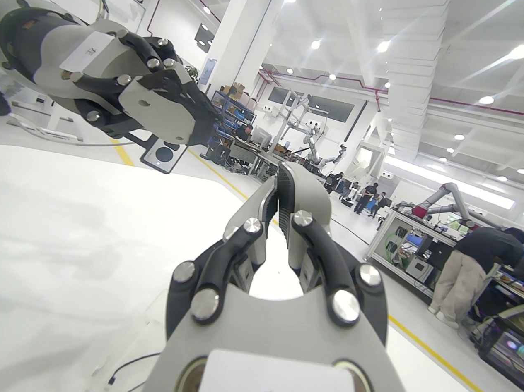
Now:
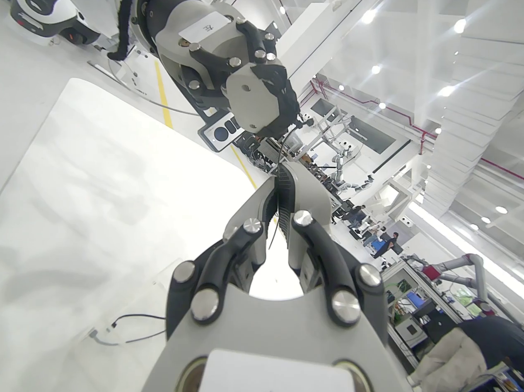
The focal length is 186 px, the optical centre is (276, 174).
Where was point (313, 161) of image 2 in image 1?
[287, 149]
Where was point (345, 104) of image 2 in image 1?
[298, 86]
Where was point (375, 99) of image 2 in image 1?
[324, 73]
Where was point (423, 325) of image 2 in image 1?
[428, 259]
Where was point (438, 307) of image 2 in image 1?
[434, 239]
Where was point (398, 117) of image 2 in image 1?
[349, 83]
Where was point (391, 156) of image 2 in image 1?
[355, 121]
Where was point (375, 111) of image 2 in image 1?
[327, 84]
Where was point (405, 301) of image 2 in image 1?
[407, 244]
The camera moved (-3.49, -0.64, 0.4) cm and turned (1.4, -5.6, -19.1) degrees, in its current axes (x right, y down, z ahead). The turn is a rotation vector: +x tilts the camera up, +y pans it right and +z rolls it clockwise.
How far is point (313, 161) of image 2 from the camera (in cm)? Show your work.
Same point in image 1: (287, 149)
Lens distortion: small
Corrected for the turn = (287, 149) rotated by (-1.4, 5.6, 19.1) degrees = (312, 161)
Shift in x = 312 − 313 = -1 px, too small to triangulate
Depth ≈ 450.2 cm
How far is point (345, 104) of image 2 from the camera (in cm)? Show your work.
Same point in image 1: (298, 86)
Lens distortion: small
Corrected for the turn = (298, 86) rotated by (-1.4, 5.6, 19.1) degrees = (343, 105)
Shift in x = 343 − 345 = -2 px, too small to triangulate
Depth ≈ 685.6 cm
